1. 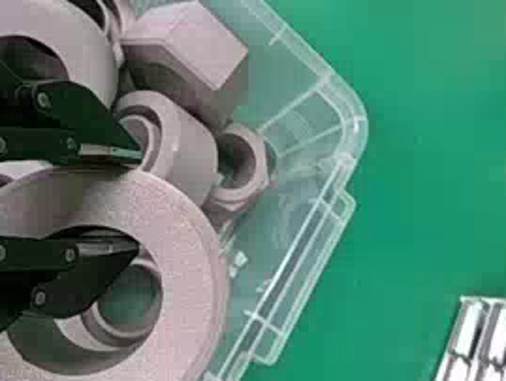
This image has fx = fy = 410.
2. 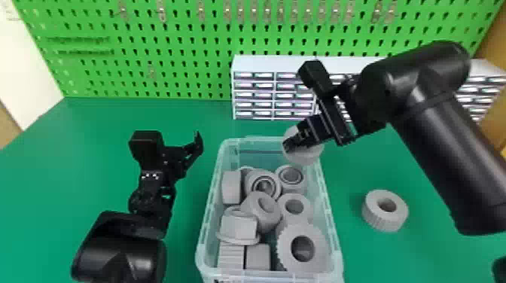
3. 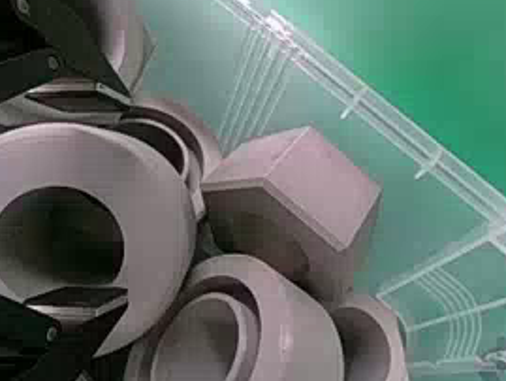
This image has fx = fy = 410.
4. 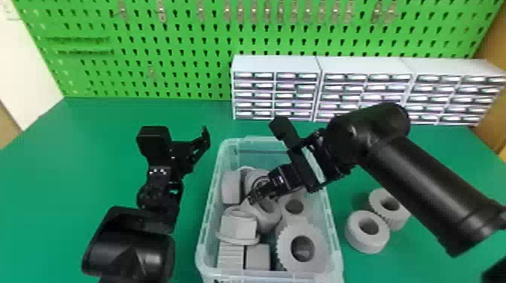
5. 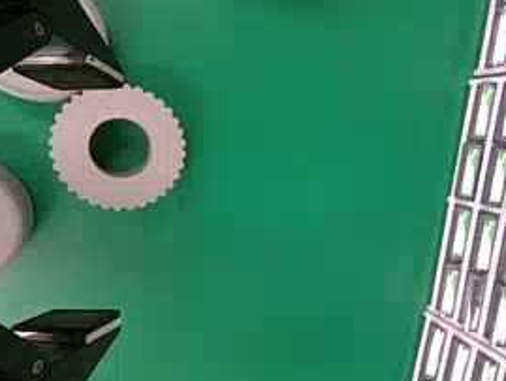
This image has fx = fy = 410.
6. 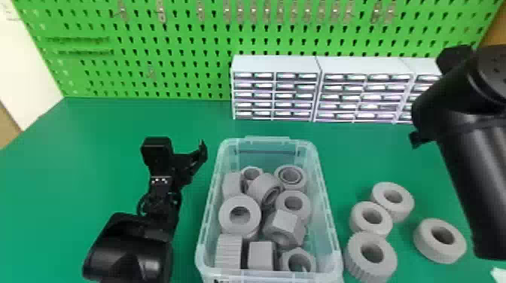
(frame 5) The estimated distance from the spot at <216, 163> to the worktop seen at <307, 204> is 11.7 centimeters.
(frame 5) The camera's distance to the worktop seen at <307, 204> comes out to 47.3 centimeters.
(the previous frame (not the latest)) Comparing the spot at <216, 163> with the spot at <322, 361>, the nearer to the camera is the spot at <216, 163>.
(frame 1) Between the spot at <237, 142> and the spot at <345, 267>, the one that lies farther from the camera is the spot at <345, 267>.
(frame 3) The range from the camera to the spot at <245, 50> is 21.2 centimeters.
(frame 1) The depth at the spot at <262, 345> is 25.5 centimeters.
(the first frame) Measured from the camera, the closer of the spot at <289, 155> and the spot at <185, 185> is the spot at <185, 185>.
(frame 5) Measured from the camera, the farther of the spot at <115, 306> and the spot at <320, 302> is the spot at <320, 302>.
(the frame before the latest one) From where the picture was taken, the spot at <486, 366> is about 45.3 centimeters away.
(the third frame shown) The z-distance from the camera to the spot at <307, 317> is 17.5 centimeters.
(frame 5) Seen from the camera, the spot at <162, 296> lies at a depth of 43.7 centimeters.
